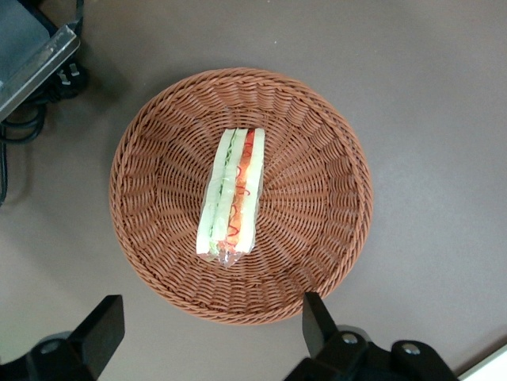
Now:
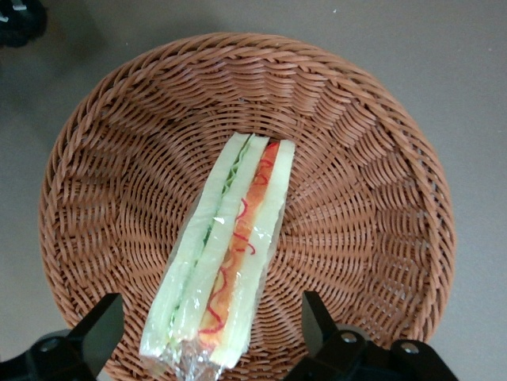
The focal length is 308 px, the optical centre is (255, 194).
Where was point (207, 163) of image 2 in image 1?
[211, 152]
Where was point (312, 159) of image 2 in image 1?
[277, 137]
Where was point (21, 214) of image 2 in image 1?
[87, 212]
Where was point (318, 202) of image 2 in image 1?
[286, 164]
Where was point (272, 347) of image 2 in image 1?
[274, 270]
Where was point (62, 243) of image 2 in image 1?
[127, 219]
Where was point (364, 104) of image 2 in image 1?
[299, 99]
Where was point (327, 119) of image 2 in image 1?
[282, 111]
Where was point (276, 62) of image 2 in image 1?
[244, 82]
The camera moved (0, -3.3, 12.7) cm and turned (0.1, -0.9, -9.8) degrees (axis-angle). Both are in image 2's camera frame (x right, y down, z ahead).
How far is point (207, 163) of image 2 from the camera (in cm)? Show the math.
Match in image 1: (211, 152)
Lens distortion: small
Without the rotation = (211, 152) rotated by (-0.1, 0.9, 9.8) degrees = (224, 146)
Disparity in x = 224 − 207 = 17 px
Pixels from centre = 224 − 255 = -31 px
Depth = (focal length × move right − pixels from centre × move ahead) ÷ disparity = (308 × 0 − (-31) × 12.7) ÷ 17 = (0 − (-393.7)) ÷ 17 = 393.7 ÷ 17 = 23.2 cm
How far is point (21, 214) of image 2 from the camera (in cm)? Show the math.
Match in image 1: (87, 212)
Lens distortion: small
Without the rotation = (87, 212) rotated by (-0.1, 0.9, 9.8) degrees = (93, 184)
Disparity in x = 93 − 21 = 72 px
Pixels from centre = 93 − 255 = -162 px
Depth = (focal length × move right − pixels from centre × move ahead) ÷ disparity = (308 × 0 − (-162) × 12.7) ÷ 72 = (0 − (-2057.4)) ÷ 72 = 2057.4 ÷ 72 = 28.6 cm
